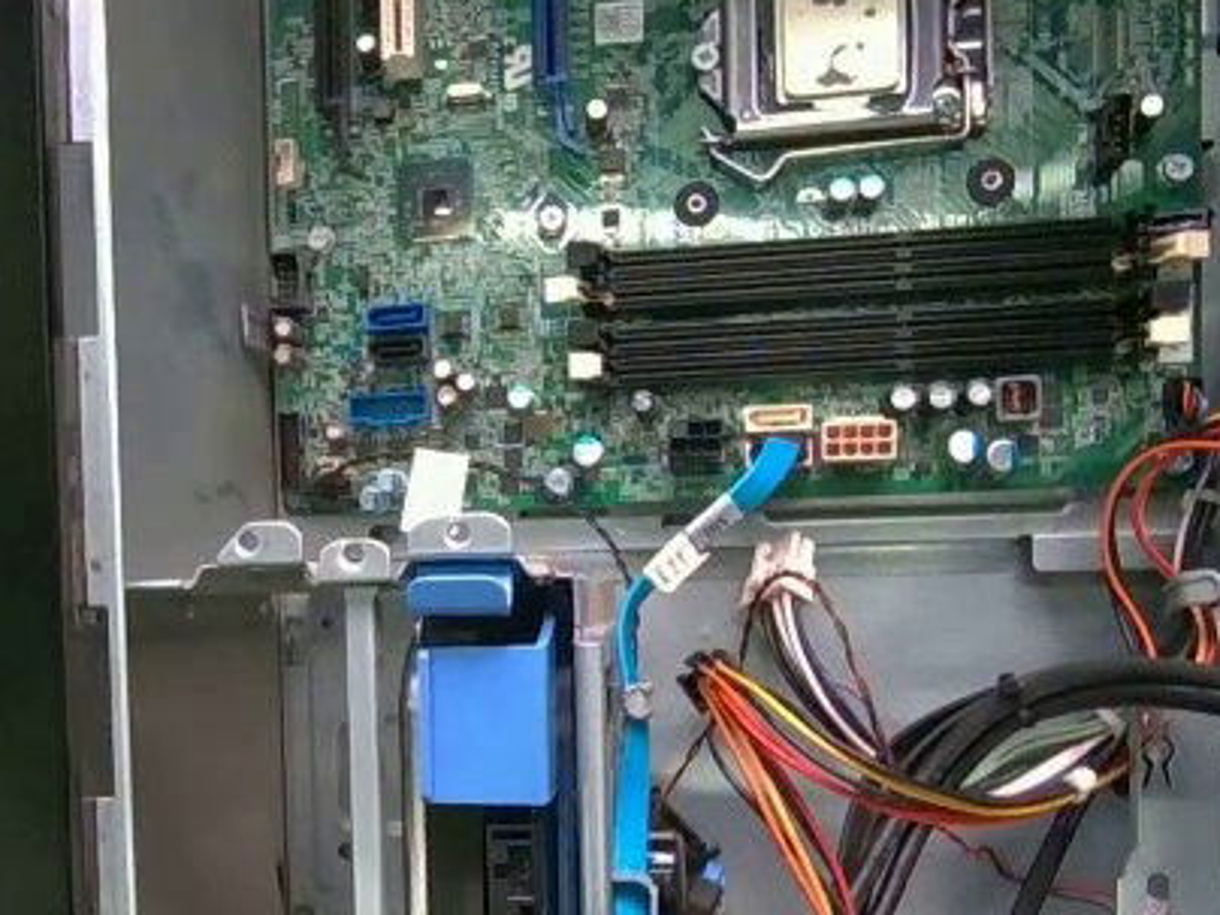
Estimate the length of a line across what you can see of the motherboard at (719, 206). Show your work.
Physical size ≈ 25.0 cm
Edges: (273, 206), (1200, 206)
Size in the image = 1200 − 273 = 927 px
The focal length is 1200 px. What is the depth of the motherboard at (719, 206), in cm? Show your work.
Distance = focal length × physical size ÷ size in the image = 1200 × 25.0 ÷ 927 = 32.4 cm
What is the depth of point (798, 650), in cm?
31.4
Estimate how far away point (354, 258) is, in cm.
34.8
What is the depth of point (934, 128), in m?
0.31
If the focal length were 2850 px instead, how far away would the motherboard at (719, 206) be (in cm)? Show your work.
Distance = focal length × physical size ÷ size in the image = 2850 × 25.0 ÷ 927 = 76.9 cm
